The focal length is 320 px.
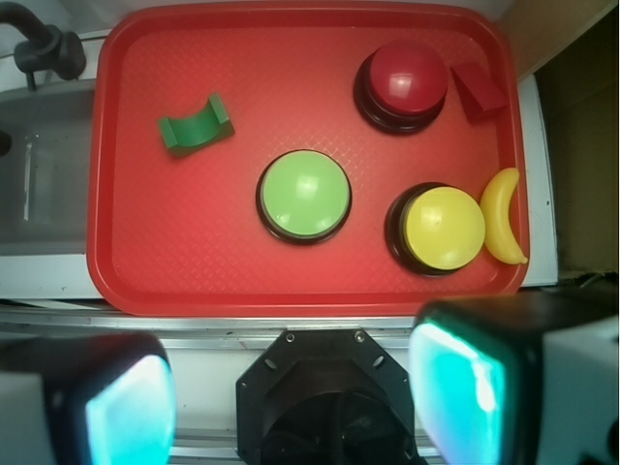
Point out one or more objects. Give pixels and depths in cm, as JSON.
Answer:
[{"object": "red block", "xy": [478, 90], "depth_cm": 29.4}, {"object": "red tray", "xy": [117, 195], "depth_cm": 30.4}, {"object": "red button", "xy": [402, 82], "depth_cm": 27.7}, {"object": "green button", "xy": [302, 192], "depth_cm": 27.2}, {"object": "yellow button", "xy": [443, 227], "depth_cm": 26.9}, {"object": "small yellow banana", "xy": [505, 215], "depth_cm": 28.2}]

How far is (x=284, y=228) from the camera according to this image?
27.3 cm

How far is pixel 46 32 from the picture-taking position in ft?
0.864

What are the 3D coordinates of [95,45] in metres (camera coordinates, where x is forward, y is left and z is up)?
(0.315, 0.210, 0.203)

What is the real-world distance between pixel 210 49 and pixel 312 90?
0.111 meters

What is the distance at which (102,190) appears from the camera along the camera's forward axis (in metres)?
0.295

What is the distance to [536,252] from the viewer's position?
0.308 metres

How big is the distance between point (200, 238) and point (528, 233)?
0.311 metres

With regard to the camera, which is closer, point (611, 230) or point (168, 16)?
point (611, 230)

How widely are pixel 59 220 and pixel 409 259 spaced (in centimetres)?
33.7

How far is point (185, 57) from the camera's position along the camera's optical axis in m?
0.313

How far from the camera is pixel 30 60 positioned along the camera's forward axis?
275 millimetres

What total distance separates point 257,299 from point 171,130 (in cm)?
17.6

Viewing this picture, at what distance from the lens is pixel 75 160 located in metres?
0.306

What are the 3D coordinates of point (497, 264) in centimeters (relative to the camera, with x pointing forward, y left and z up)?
(30.4, -19.8, -2.7)

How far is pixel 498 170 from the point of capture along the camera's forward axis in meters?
0.308
